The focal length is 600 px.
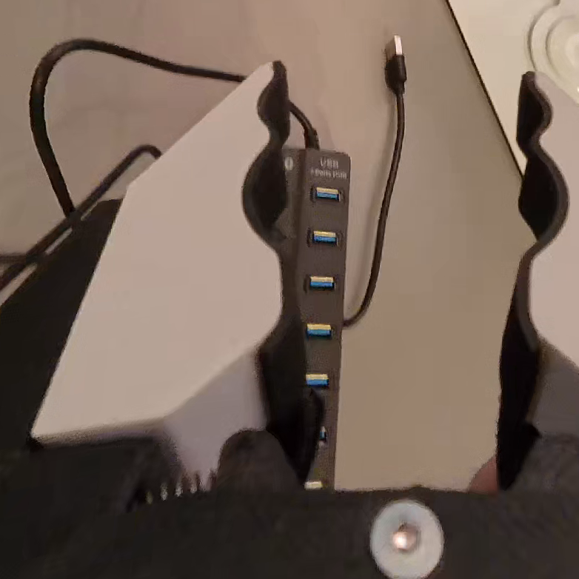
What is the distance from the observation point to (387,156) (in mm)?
343

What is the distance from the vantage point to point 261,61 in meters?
0.336

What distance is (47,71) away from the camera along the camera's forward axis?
29.2 cm

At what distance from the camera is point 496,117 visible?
35.7 cm

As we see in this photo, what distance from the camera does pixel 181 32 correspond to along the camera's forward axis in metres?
0.329

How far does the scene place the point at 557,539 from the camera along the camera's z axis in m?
0.054

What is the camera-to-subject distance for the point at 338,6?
34.6 cm

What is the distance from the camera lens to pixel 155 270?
86 mm

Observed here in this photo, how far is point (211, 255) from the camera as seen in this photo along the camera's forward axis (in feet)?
0.284

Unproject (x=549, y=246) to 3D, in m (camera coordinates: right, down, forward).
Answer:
(0.036, -0.007, 0.080)
